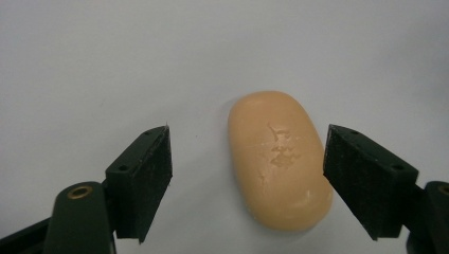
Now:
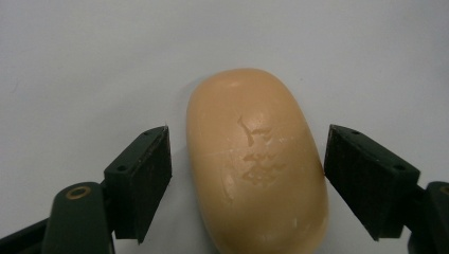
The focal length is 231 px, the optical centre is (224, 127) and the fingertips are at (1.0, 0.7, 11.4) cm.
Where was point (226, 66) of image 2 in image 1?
[254, 89]
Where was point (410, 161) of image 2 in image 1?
[407, 161]
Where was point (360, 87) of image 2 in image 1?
[356, 105]
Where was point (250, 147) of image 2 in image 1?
[276, 142]
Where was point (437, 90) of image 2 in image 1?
[418, 109]
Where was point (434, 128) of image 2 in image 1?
[417, 137]
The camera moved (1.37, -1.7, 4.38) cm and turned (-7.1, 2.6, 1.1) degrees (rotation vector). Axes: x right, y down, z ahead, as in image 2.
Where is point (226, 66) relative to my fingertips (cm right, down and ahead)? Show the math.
Same point in image 1: (254, 89)
Lens distortion: small
Corrected for the turn = (254, 89) rotated by (7.1, -2.6, -1.1) degrees = (243, 59)
Shift in x = 243 - 226 = 17 px
Pixels from centre = 243 - 224 = 19 px
Depth = (focal length · move right - pixels from centre · move ahead) / shift = (231 · 1.37 - 19 · 4.38) / 17 = (316.47 - 83.22) / 17 = 233.25 / 17 = 13.7 cm
Right of the camera = (x - centre x) · depth / focal length = (226 - 224) · 13.7 / 231 = 0.1 cm
Down from the camera = (y - centre y) · depth / focal length = (66 - 127) · 13.7 / 231 = -3.6 cm
Offset = (right, down, depth) - fingertips = (0.1, -3.6, 13.7) - (1.0, 0.7, 11.4) = (-0.9, -4.3, 2.3) cm
Would closing now pinch that exact spot? no
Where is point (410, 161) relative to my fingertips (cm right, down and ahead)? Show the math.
Same point in image 1: (407, 161)
Lens distortion: small
Corrected for the turn = (407, 161) rotated by (7.1, -2.6, -1.1) degrees = (389, 128)
Shift in y = 128 - 161 = -33 px
Pixels from centre = 128 - 127 = 1 px
Depth = (focal length · move down - pixels from centre · move ahead) / shift = (231 · (-1.7) - 1 · 4.38) / (-33) = (-392.7 - 4.38) / (-33) = -397.08 / (-33) = 12.0 cm
Right of the camera = (x - centre x) · depth / focal length = (410 - 224) · 12.0 / 231 = 9.7 cm
Down from the camera = (y - centre y) · depth / focal length = (161 - 127) · 12.0 / 231 = 1.8 cm
Offset = (right, down, depth) - fingertips = (9.7, 1.8, 12.0) - (1.0, 0.7, 11.4) = (8.7, 1.1, 0.6) cm
Would closing now pinch that exact spot? no
